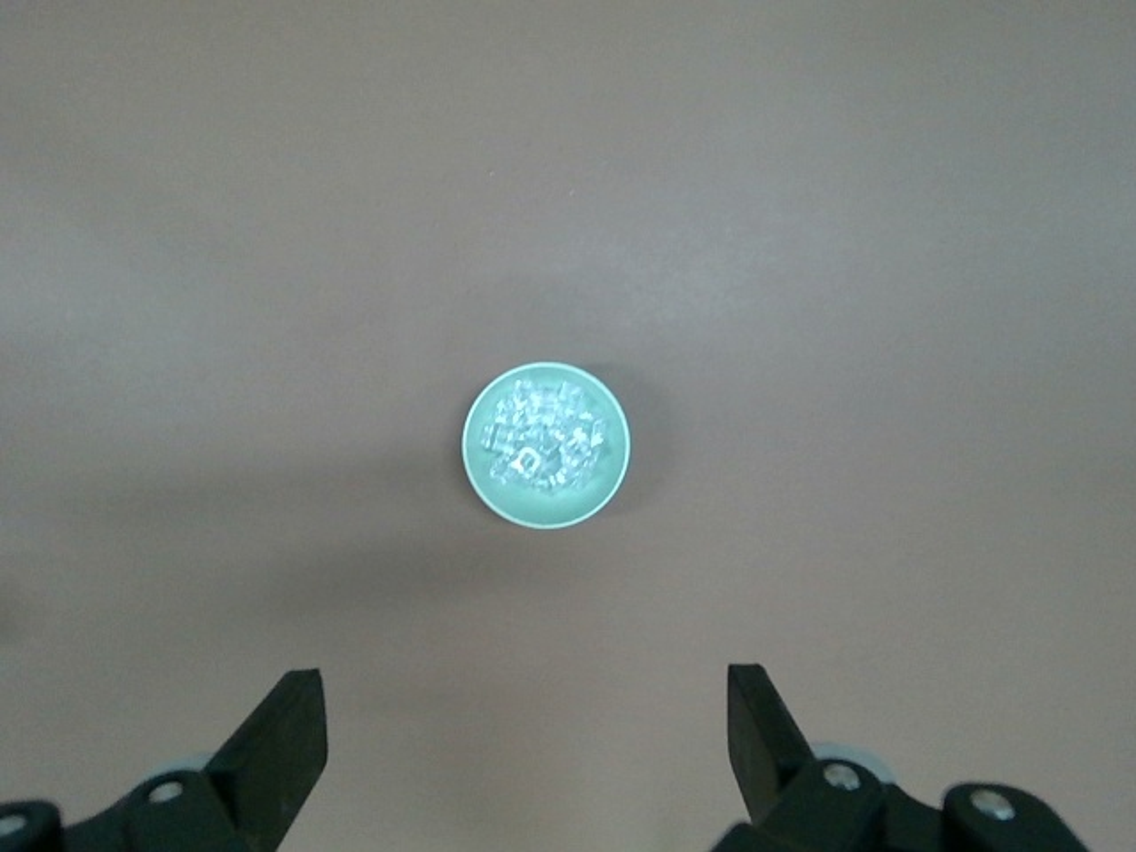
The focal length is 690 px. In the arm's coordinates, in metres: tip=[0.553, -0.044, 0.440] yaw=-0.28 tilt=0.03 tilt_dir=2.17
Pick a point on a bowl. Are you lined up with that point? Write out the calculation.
Bowl: at (561, 506)
Going straight down, the gripper lands at: (566, 450)
Gap right in the picture ≈ -0.005 m
Gap up in the picture ≈ -0.047 m
Picture right, in the arm's axes = (cos(yaw), sin(yaw)) = (cos(-0.28), sin(-0.28)) = (0.961, -0.276)
Picture up, in the arm's axes = (-sin(yaw), cos(yaw)) = (0.276, 0.961)
Move = gap right × picture right + gap up × picture up = -0.005 × (0.961, -0.276) + (-0.047) × (0.276, 0.961) = (-0.018, -0.044) m
Goal = tip + move = (0.553, -0.044) + (-0.018, -0.044) = (0.535, -0.088) m
Distance to move = √((-0.018)² + (-0.044)²) = 0.048 m
Lined up (within 0.02 m)? 0.048 ≥ 0.02, so no
